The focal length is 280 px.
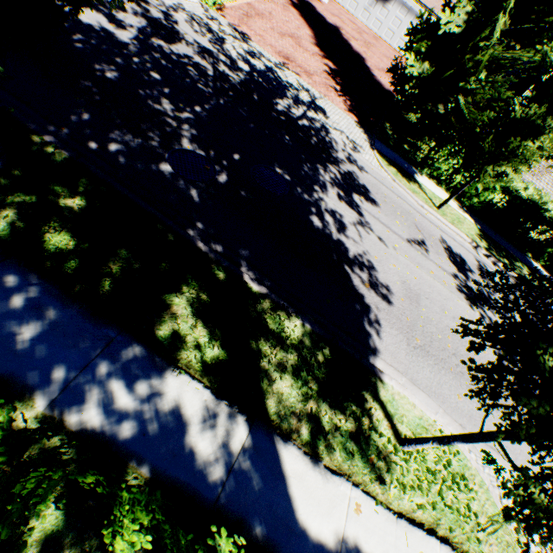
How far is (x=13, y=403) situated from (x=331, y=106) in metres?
15.2

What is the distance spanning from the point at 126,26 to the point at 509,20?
1446cm

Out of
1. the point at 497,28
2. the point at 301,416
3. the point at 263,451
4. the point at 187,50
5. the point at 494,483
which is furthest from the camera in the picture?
the point at 497,28

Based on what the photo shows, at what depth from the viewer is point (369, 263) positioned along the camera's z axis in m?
7.63

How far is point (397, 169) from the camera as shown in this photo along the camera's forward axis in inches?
493

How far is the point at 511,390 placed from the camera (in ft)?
10.2

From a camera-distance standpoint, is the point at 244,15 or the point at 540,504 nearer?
the point at 540,504

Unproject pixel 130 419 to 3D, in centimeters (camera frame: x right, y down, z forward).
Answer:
(-176, 173, 334)

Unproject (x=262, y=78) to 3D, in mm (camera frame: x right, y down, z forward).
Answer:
(-585, -8130, 11336)

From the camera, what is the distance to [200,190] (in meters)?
6.18

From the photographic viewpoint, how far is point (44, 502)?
218 cm

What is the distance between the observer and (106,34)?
788cm

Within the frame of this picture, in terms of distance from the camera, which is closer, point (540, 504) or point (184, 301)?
point (540, 504)

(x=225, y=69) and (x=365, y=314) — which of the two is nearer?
(x=365, y=314)

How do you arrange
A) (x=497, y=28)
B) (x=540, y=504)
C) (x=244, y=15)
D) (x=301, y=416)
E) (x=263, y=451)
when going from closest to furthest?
(x=540, y=504)
(x=263, y=451)
(x=301, y=416)
(x=497, y=28)
(x=244, y=15)

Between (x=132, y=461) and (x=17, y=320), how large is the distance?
2.20 metres

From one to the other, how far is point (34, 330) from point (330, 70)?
18.5 m

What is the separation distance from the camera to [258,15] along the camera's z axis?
50.3 feet

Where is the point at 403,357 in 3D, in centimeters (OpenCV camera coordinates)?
(285, 182, 623)

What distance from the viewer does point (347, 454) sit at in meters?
4.30

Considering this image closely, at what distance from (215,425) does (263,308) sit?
2042 mm

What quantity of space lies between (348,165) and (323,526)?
1044 cm

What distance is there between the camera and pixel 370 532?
12.6 feet
